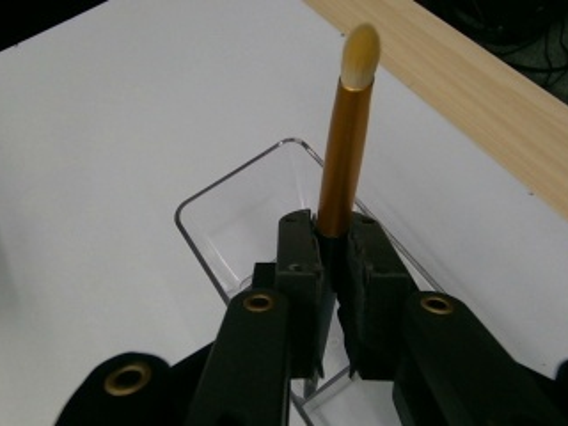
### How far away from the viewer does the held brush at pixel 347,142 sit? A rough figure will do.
roughly 85 millimeters

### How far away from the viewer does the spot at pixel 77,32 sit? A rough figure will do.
roughly 386 millimeters

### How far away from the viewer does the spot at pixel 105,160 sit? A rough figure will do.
roughly 305 millimeters

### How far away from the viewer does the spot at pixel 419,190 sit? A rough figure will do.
roughly 258 millimeters

